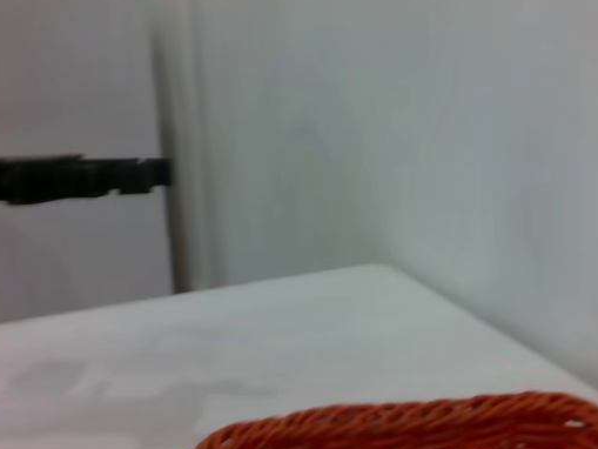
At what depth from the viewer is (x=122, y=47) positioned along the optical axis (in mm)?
1233

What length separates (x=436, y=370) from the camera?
604mm

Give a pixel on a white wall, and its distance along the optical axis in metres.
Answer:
(476, 148), 0.692 metres

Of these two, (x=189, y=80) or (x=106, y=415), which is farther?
(x=189, y=80)

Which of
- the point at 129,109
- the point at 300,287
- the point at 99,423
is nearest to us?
the point at 99,423

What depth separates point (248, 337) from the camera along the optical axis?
678 millimetres

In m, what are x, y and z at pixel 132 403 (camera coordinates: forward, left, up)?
(0.573, 0.131, -0.142)

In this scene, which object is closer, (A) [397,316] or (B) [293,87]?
(A) [397,316]

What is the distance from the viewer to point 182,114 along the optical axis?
57.02 inches

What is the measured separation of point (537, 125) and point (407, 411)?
1.060ft

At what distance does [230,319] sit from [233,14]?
2.035ft

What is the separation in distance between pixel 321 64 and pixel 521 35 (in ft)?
1.197

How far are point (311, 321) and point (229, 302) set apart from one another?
10.3 centimetres

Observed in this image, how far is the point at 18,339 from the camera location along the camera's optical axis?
69.8 cm

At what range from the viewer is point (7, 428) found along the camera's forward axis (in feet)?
1.793

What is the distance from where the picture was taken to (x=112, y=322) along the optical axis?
0.724 metres

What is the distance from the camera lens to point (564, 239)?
1.987 feet

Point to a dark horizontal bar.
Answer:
[54,178]

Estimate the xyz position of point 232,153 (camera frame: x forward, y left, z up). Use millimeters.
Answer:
(1253, 117, 125)
